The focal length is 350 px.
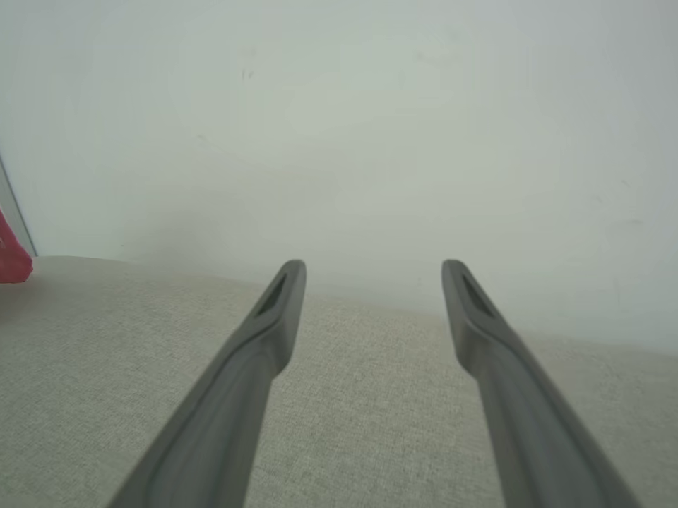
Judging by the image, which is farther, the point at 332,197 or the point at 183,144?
the point at 183,144

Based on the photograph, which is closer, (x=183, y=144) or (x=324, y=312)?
(x=324, y=312)

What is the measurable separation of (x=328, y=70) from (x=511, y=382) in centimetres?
50.5

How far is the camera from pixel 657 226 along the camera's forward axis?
0.390m

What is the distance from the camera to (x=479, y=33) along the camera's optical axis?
394mm

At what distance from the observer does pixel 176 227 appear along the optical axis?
707 millimetres

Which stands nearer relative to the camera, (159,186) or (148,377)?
(148,377)

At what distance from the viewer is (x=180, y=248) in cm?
72.4

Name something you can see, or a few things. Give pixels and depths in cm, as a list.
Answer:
- pale wall (414,106): 45.3 cm

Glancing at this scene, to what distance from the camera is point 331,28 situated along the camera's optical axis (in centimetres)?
45.9

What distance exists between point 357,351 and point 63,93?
78.4cm

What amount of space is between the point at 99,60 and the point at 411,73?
0.562 m

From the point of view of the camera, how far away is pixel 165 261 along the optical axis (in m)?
0.752

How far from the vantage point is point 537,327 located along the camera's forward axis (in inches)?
19.56

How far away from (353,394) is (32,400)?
231mm

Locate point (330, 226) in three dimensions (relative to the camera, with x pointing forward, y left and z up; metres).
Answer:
(0.570, 0.014, 0.045)

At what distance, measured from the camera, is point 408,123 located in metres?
0.464

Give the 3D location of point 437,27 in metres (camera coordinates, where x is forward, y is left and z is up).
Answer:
(0.410, -0.122, 0.281)
